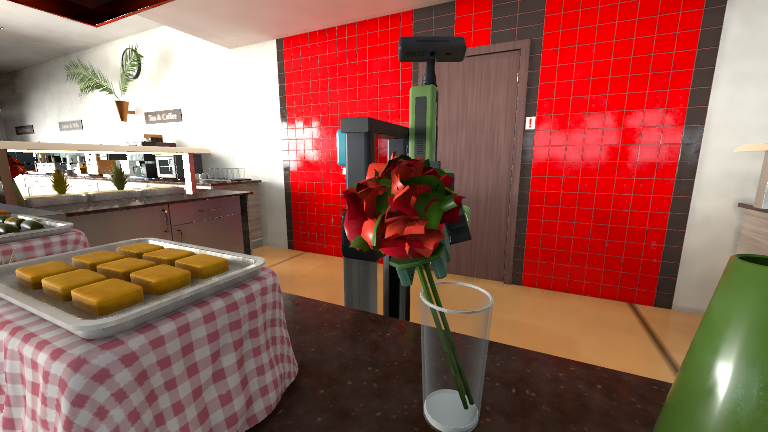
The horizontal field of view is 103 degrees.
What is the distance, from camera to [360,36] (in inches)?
121.70

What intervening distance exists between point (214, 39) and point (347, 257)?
3.752m

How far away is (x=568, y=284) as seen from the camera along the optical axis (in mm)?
2652

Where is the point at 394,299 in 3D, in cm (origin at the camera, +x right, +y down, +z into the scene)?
(5.0, 39.8, 147.0)

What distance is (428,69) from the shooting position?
123.5cm

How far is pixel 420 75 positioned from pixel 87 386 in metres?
3.081

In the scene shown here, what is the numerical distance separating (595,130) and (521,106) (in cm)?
58.4

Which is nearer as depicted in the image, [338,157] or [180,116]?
[338,157]

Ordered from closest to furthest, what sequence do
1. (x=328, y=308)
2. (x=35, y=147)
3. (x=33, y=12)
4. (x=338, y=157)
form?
(x=328, y=308), (x=35, y=147), (x=338, y=157), (x=33, y=12)

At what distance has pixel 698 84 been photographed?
211.1cm

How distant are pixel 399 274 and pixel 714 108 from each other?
9.739ft

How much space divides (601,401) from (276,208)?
3959 mm

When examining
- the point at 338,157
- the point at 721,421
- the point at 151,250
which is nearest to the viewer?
the point at 721,421

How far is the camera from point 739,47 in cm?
200.6

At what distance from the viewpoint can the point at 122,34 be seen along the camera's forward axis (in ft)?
15.125

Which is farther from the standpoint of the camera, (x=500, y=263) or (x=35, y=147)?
(x=500, y=263)

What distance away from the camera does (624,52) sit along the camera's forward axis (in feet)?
7.378

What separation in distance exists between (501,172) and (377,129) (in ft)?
6.545

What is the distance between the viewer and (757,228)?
1.965 meters

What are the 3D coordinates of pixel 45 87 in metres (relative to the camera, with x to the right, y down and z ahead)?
(-6.628, -2.516, 6.031)

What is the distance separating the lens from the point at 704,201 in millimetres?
2200

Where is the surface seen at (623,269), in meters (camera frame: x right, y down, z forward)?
(1.918, 0.428, 2.466)

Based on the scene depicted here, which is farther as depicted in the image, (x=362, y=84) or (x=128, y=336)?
(x=362, y=84)
